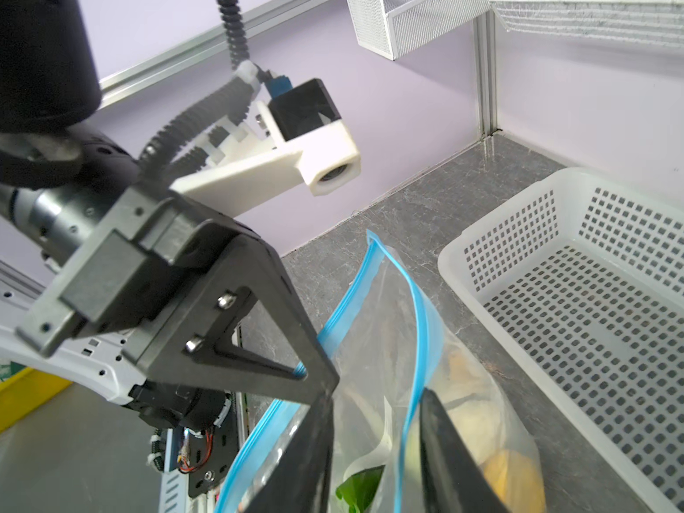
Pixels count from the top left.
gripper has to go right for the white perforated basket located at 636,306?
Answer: Yes.
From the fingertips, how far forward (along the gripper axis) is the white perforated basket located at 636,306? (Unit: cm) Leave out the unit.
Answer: 23.7
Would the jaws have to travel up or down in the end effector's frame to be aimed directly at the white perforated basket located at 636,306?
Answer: down
